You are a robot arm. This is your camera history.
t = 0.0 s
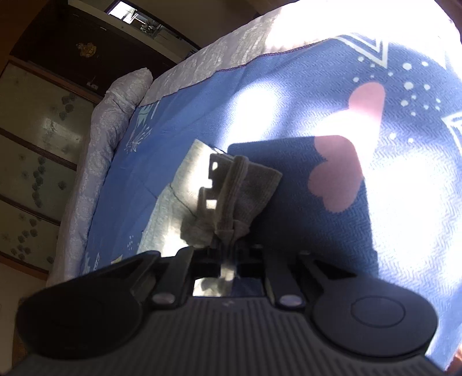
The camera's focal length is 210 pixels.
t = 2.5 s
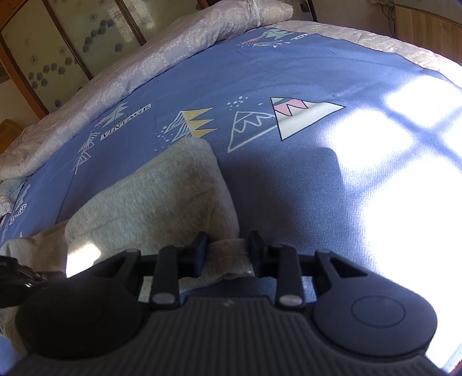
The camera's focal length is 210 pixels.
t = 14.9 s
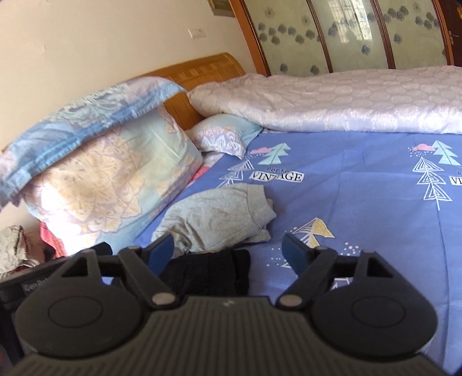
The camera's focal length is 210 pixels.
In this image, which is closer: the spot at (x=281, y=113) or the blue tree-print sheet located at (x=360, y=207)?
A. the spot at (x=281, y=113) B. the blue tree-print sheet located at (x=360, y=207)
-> B.
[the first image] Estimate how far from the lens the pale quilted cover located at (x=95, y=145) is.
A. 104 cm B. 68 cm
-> B.
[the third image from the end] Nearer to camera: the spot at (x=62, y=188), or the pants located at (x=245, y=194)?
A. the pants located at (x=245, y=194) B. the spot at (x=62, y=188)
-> A.
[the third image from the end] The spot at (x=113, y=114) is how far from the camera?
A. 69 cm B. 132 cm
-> A.
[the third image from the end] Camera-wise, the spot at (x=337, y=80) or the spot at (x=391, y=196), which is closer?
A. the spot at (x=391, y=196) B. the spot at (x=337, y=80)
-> A.
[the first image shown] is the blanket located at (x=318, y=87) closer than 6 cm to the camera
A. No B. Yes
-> A.
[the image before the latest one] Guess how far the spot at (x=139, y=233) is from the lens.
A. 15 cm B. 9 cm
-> A.
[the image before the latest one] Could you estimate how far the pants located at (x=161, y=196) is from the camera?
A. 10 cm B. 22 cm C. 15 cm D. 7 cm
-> C.
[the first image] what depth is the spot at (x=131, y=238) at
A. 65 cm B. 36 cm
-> B.
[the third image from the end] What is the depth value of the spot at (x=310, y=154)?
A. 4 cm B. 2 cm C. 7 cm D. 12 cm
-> D.
